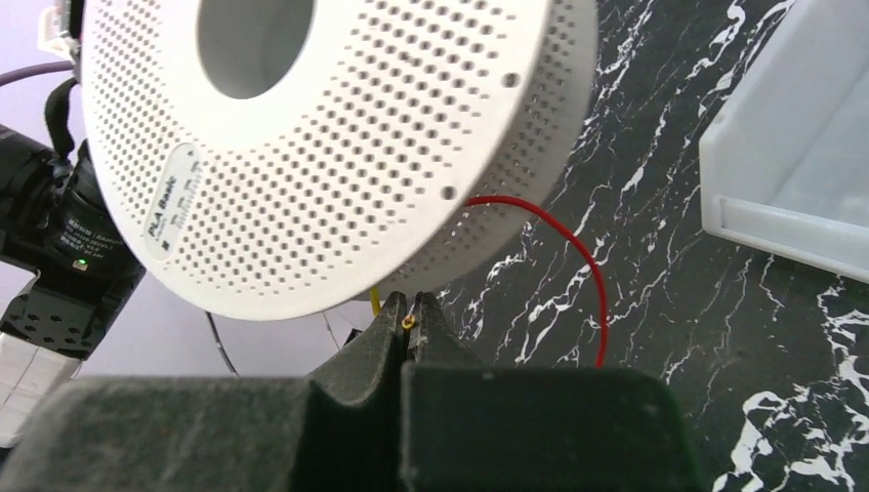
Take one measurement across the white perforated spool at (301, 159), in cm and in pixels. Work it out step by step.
Actual size ~ 18.4 cm
Edge pixels: (94, 159), (565, 159)
Size in pixels = 565 - 94 = 471 px
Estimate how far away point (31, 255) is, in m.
0.280
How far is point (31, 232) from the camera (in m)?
0.271
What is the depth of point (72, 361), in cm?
33.6
